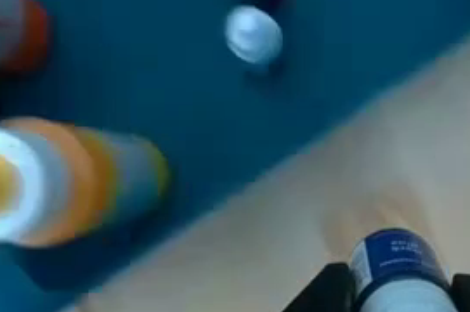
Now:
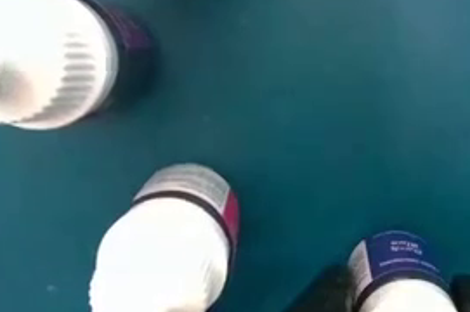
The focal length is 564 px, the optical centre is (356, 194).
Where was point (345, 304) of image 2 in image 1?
on the gripper
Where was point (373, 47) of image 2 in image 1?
out of view
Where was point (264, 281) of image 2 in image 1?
[308, 33]
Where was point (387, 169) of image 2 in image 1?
out of view
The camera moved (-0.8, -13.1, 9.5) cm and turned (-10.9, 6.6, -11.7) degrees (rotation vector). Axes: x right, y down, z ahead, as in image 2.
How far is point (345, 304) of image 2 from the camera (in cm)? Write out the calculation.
In image 1: it moves with the camera, so can't triangulate
Depth by eye ≈ 8.6 cm
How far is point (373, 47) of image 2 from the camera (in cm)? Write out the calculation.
In image 1: out of view, so can't triangulate
Depth by eye ≈ 10.6 cm
